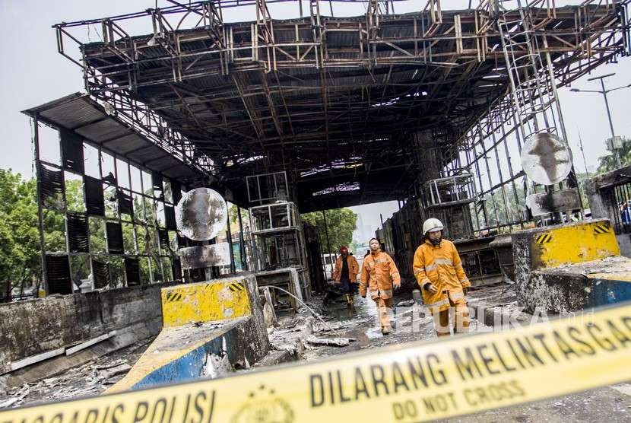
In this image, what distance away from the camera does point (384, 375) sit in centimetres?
170

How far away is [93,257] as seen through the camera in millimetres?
10312

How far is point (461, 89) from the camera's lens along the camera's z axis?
11.9m

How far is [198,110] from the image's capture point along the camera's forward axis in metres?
11.8

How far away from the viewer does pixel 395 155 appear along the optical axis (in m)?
17.0

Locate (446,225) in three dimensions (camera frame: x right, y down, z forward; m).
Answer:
(4.37, 0.47, 13.25)

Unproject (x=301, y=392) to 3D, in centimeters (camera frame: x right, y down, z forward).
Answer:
(-6, 76, 167)

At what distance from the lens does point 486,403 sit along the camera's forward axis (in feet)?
5.19

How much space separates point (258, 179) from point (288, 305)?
6.03 meters

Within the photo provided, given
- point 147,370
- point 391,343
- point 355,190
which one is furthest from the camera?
point 355,190

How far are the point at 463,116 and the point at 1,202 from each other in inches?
830

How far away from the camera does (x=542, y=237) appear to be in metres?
5.12

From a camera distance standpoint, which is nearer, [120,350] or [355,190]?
[120,350]

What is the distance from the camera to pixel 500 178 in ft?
43.8

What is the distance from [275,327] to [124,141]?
775 centimetres

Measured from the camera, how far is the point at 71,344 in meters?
7.66

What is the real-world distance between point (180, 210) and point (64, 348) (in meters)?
4.40

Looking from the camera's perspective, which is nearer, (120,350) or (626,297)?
(626,297)

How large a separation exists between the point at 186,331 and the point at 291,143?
37.4 feet

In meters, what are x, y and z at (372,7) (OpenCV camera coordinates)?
(1.31, -4.66, 9.09)

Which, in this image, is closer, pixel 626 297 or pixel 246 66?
pixel 626 297

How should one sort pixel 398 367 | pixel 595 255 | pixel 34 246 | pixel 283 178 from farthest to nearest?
pixel 34 246 > pixel 283 178 > pixel 595 255 > pixel 398 367

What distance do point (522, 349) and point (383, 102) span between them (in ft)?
38.3
